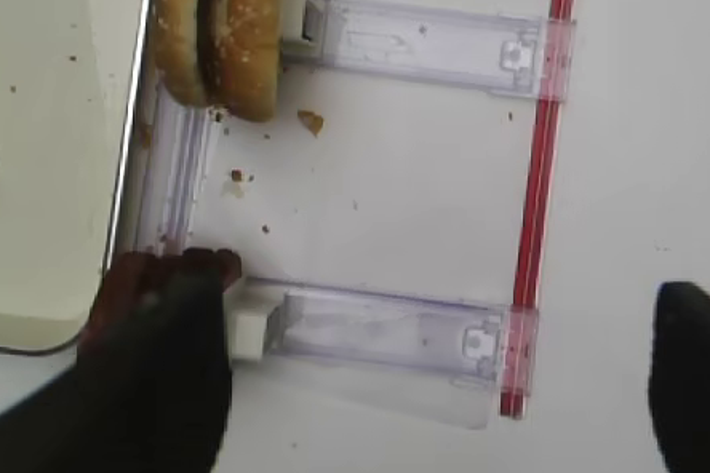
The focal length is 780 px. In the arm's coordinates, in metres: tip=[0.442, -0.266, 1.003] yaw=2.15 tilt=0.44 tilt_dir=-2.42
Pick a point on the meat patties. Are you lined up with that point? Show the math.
Meat patties: pixel (167, 266)
Going straight down, the gripper lands at: (470, 225)
Gap right in the picture: about -0.123 m
Gap up in the picture: about -0.014 m
Picture right, in the arm's axes = (cos(yaw), sin(yaw)) = (cos(2.15), sin(2.15)) = (-0.547, 0.837)
Picture up, in the arm's axes = (-sin(yaw), cos(yaw)) = (-0.837, -0.547)
Move = gap right * picture right + gap up * picture up = -0.123 * (-0.547, 0.837) + (-0.014) * (-0.837, -0.547) = (0.079, -0.095) m
Goal = tip + move = (0.442, -0.266) + (0.079, -0.095) = (0.521, -0.361) m
Distance to move = sqrt(0.079^2 + (-0.095)^2) = 0.124 m
Lined up (within 0.02 m)? 0.124 >= 0.02, so no
